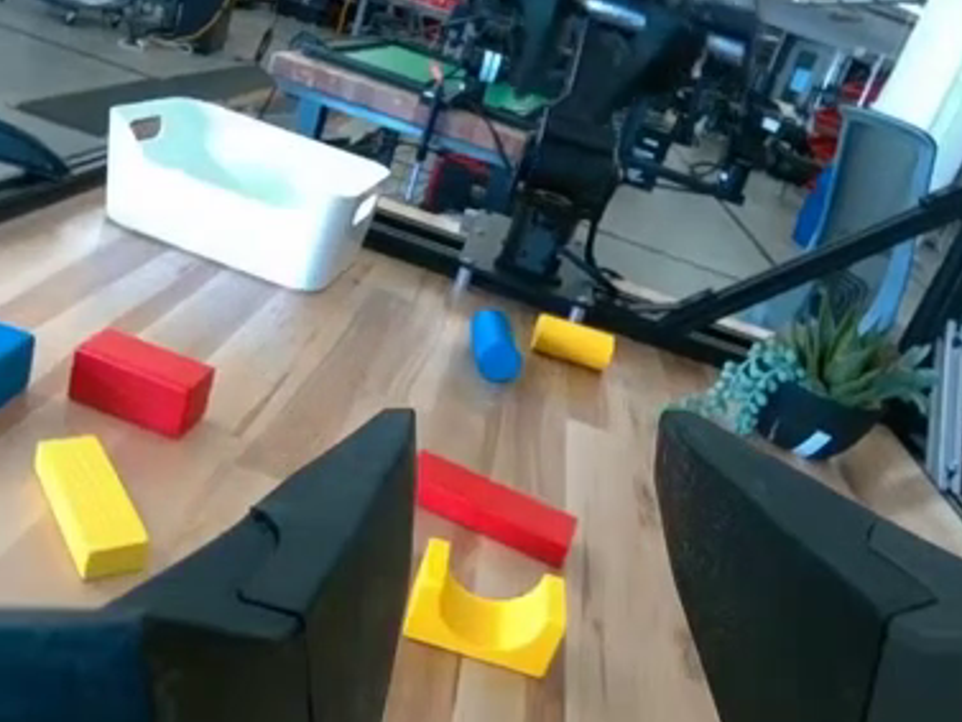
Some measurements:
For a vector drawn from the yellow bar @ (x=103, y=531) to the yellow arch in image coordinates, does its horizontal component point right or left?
right
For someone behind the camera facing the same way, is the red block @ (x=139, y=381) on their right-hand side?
no
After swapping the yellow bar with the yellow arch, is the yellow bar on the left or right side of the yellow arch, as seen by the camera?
right
